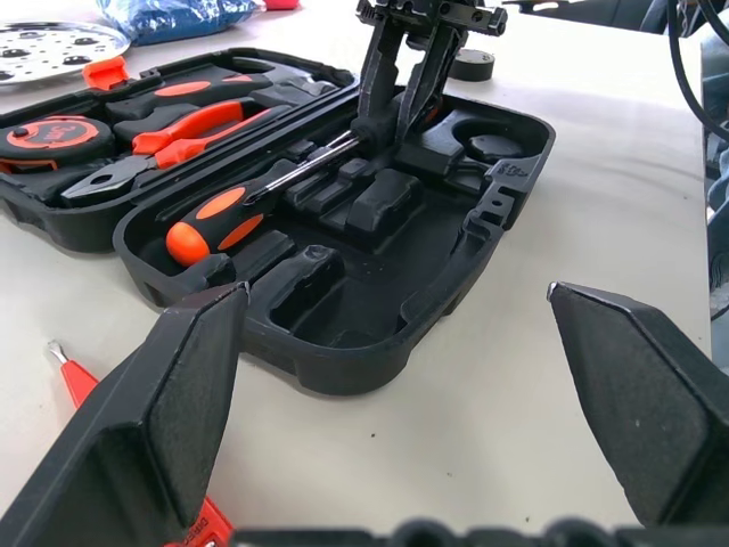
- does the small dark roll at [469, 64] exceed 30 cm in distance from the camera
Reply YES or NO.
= YES.
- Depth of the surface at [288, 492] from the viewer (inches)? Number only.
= 5.5
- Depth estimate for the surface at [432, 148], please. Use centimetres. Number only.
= 26.2
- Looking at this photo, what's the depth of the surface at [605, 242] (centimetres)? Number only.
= 24.5
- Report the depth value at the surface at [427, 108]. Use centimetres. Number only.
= 27.9
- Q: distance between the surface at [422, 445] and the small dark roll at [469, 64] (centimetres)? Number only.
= 37.9
